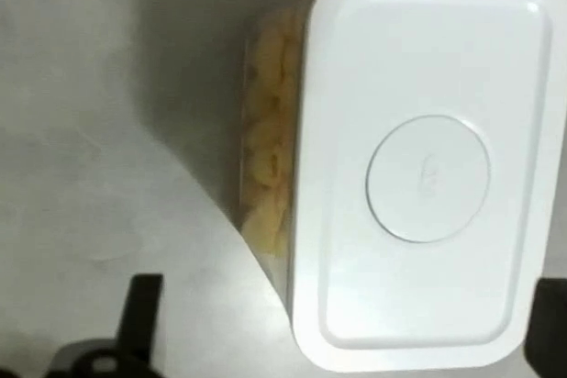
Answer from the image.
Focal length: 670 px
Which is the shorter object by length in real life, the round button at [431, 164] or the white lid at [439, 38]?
round button

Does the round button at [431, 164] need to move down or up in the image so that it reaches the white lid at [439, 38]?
up

